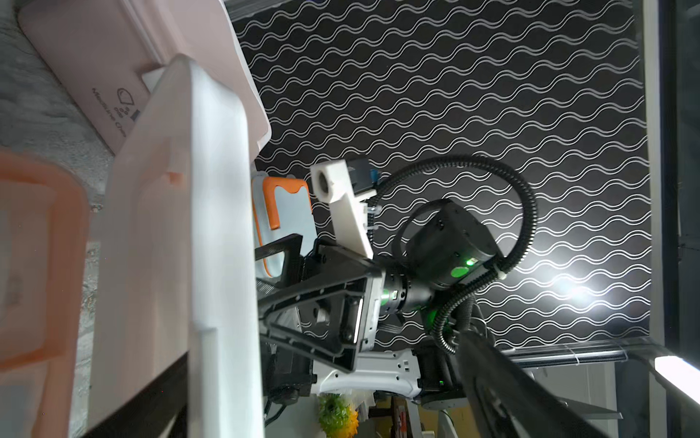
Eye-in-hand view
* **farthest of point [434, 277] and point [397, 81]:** point [397, 81]
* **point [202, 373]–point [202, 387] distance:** 0.3 centimeters
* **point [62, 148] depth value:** 26.1 centimeters
